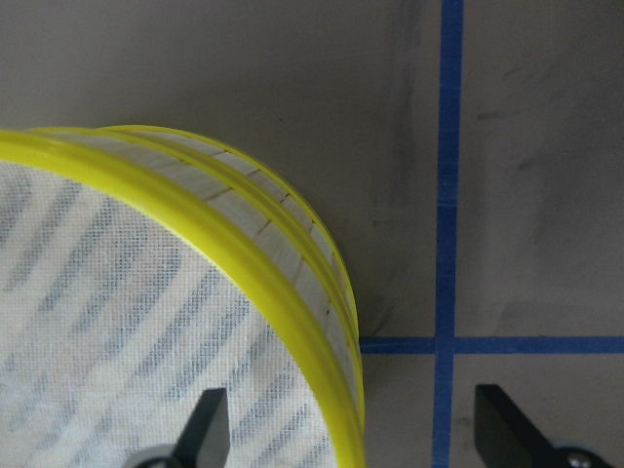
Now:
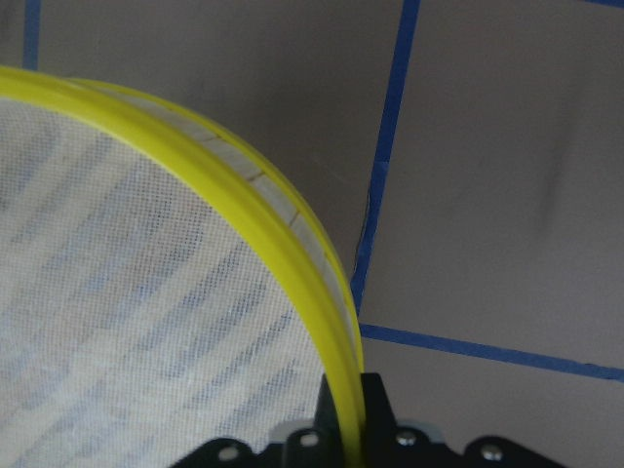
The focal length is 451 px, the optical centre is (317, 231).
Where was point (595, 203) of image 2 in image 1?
out of view
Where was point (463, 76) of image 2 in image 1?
out of view
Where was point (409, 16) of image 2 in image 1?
out of view
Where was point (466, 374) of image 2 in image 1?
out of view
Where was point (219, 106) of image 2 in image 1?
out of view
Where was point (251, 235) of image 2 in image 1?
moved
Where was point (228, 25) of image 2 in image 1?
out of view
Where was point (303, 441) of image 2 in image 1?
on the gripper
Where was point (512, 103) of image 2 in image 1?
out of view
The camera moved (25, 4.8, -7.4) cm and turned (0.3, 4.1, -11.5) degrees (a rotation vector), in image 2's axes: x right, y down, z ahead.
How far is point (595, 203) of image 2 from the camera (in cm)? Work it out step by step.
In image 1: out of view, so can't triangulate
Depth ≈ 29.2 cm
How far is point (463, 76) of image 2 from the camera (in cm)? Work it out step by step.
In image 1: out of view, so can't triangulate
Depth ≈ 28.1 cm
